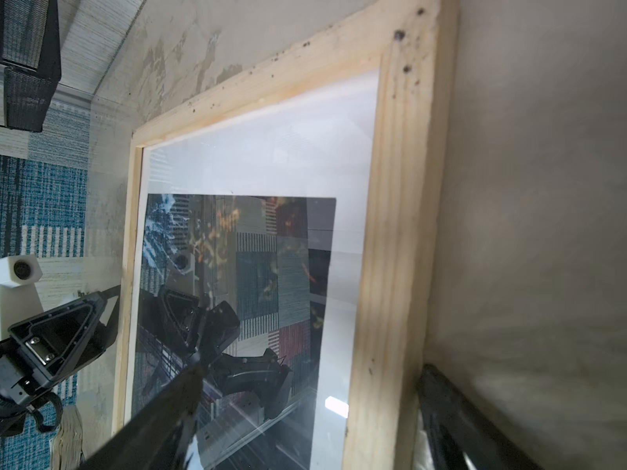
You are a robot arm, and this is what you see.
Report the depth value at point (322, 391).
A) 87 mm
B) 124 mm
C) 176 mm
B) 124 mm

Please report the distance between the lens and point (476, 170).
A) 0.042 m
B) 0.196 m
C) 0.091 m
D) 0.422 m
C) 0.091 m

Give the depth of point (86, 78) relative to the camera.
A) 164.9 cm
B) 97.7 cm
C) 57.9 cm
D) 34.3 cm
C) 57.9 cm

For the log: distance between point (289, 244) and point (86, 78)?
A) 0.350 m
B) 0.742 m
B) 0.742 m

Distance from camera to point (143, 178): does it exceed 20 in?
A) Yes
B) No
B) No

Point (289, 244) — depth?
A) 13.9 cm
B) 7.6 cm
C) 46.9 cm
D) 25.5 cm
A) 13.9 cm

